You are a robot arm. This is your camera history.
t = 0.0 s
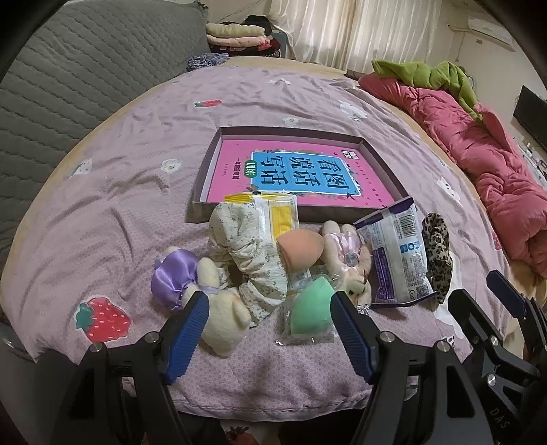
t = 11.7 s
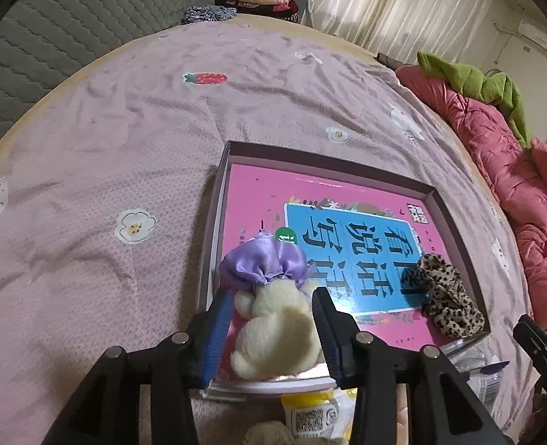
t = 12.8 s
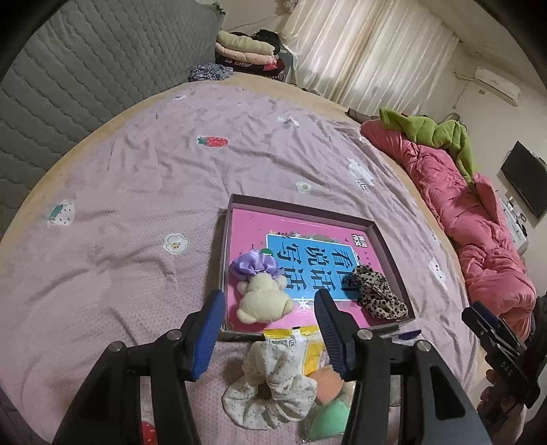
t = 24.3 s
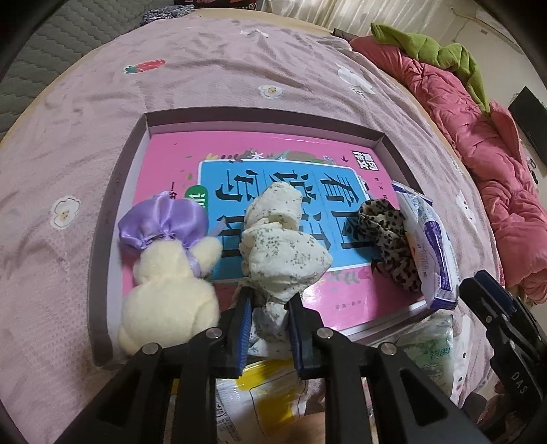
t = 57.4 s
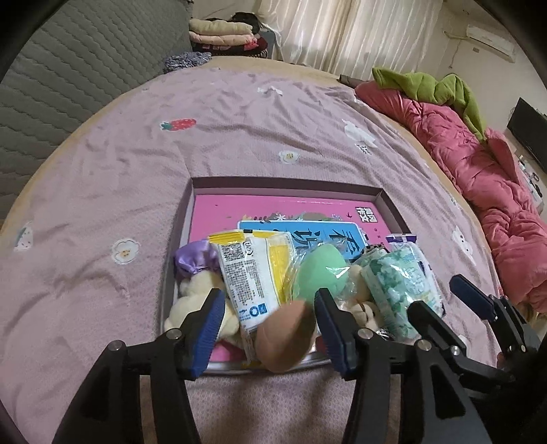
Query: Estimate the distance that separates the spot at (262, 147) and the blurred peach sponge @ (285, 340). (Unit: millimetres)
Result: 328
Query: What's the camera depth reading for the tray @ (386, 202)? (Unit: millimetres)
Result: 303
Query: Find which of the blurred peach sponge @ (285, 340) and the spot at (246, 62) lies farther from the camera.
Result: spot at (246, 62)
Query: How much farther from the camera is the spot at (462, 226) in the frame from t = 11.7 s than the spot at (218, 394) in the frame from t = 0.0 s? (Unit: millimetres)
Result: 143
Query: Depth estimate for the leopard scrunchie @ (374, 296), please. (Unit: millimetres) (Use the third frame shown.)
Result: 286
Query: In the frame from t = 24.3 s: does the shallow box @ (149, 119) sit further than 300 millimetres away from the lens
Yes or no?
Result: no
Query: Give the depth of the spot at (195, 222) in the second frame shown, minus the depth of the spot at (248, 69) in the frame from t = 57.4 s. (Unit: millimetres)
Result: -598
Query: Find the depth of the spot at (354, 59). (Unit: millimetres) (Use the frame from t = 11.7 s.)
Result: 693
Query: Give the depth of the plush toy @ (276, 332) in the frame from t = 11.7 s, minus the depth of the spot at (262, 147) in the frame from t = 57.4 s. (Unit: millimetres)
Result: -235
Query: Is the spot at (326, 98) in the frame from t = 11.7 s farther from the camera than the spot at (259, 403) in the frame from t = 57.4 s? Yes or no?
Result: yes
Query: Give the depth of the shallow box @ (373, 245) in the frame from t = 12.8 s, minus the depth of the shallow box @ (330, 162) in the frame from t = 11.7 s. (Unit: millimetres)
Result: 142
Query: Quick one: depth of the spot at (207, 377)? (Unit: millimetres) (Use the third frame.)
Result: 182
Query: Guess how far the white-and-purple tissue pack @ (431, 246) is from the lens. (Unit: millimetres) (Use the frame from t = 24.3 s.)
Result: 125
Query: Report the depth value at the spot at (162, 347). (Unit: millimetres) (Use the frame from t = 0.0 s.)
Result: 67
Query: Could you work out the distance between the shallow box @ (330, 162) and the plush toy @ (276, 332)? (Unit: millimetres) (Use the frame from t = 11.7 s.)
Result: 203
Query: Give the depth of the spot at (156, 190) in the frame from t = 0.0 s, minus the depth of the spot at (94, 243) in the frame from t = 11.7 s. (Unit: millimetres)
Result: 132
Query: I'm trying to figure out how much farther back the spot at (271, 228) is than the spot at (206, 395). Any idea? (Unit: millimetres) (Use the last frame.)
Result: 124
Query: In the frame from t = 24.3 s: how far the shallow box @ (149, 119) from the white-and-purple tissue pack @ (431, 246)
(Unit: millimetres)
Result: 282
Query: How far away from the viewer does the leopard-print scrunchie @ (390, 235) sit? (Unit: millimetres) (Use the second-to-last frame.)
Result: 152
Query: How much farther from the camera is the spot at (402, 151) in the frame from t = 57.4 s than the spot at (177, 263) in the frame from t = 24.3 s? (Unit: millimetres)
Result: 371
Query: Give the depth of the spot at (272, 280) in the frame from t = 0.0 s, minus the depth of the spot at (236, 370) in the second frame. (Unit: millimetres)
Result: 68
